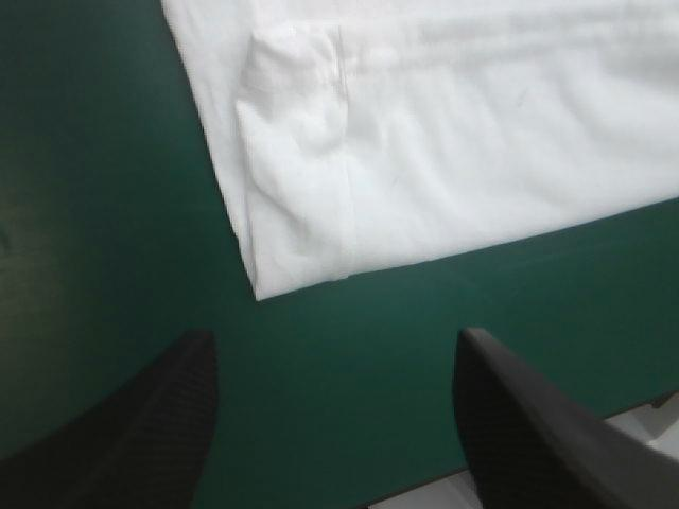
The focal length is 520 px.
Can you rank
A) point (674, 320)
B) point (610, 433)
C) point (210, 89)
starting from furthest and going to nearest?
point (674, 320), point (210, 89), point (610, 433)

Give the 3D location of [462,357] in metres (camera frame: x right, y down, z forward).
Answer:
(0.027, 0.028, 0.113)

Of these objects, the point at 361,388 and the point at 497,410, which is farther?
the point at 361,388

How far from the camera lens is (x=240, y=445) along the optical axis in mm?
232

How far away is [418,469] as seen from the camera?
0.25m

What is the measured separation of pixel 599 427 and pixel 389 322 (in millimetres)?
160

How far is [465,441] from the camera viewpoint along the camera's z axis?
112mm

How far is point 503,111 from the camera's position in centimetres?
22.8

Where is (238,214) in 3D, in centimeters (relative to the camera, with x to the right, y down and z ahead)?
(-3.9, -0.6, 21.1)

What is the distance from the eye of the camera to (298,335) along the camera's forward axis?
0.23 m

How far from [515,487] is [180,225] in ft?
0.52

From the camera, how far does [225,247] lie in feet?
0.71

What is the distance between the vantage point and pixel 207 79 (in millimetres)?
199

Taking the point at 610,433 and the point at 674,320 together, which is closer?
the point at 610,433

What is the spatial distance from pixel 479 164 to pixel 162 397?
0.18 metres

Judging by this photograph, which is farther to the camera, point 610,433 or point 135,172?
point 135,172

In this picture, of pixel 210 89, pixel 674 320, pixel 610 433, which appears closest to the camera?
pixel 610 433

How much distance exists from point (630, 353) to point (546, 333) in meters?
0.05

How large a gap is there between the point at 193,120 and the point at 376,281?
102mm

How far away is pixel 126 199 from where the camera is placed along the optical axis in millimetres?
203

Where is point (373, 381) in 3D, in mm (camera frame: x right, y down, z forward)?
(17, 70, 240)

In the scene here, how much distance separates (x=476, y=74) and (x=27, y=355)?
8.38 inches

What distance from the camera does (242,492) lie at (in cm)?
23.5
